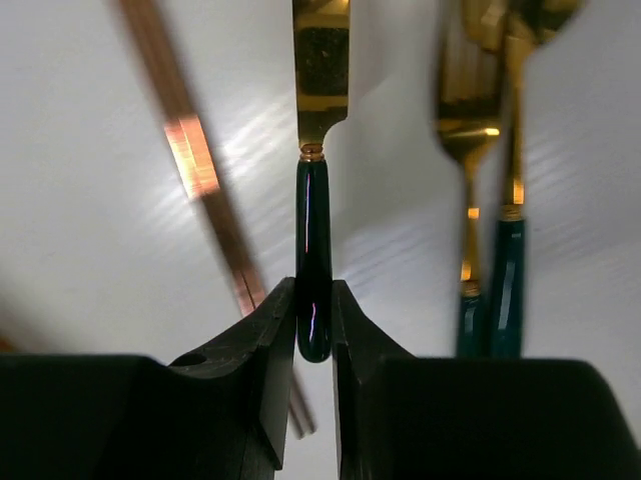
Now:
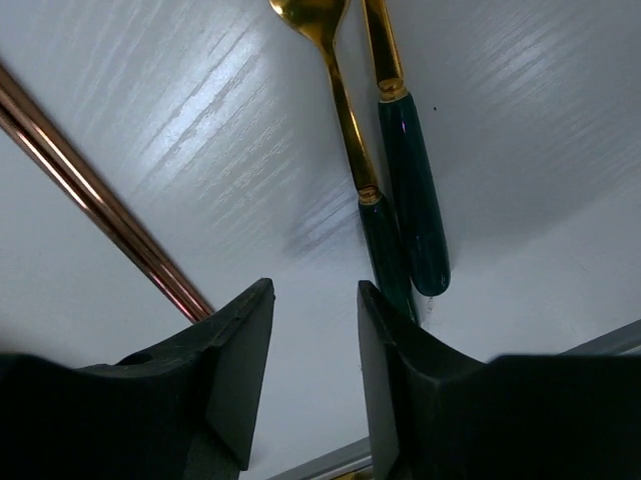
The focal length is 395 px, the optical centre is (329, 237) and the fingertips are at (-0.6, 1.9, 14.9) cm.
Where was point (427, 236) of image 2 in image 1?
[510, 330]
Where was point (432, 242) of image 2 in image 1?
[513, 335]
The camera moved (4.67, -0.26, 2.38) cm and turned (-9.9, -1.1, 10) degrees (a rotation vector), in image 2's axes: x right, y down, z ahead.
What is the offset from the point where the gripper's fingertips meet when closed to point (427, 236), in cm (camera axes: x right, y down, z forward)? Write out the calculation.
Same point in image 1: (510, 330)
Lens distortion: small
Corrected for the turn = (510, 330) rotated by (9.9, 1.1, -10) degrees = (523, 228)
Shift in x = 523 - 427 = 96 px
Pixels from centre = 523 - 329 = 194 px
Depth = (focal length × move right - pixels from centre × move ahead) / shift = (395 × 4.67 - 194 × 2.38) / 96 = (1844.65 - 461.72) / 96 = 1382.93 / 96 = 14.4 cm
Right of the camera = (x - centre x) × depth / focal length = (427 - 329) × 14.4 / 395 = 3.6 cm
Down from the camera = (y - centre y) × depth / focal length = (236 - 237) × 14.4 / 395 = 0.0 cm
From the fingertips = (right, down, depth) - fingertips = (3.6, 0.0, 14.4) - (-0.6, 1.9, 14.9) = (4.2, -1.9, -0.5) cm
Is that point where the fingertips would close? maybe
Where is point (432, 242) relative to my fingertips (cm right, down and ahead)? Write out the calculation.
Same point in image 1: (513, 335)
Lens distortion: small
Corrected for the turn = (513, 335) rotated by (9.9, 1.1, -10) degrees = (527, 232)
Shift in x = 527 - 432 = 95 px
Pixels from centre = 527 - 329 = 198 px
Depth = (focal length × move right - pixels from centre × move ahead) / shift = (395 × 4.67 - 198 × 2.38) / 95 = (1844.65 - 471.24) / 95 = 1373.41 / 95 = 14.5 cm
Right of the camera = (x - centre x) × depth / focal length = (432 - 329) × 14.5 / 395 = 3.8 cm
Down from the camera = (y - centre y) × depth / focal length = (242 - 237) × 14.5 / 395 = 0.2 cm
From the fingertips = (right, down, depth) - fingertips = (3.8, 0.2, 14.5) - (-0.6, 1.9, 14.9) = (4.4, -1.7, -0.4) cm
Is that point where the fingertips would close? maybe
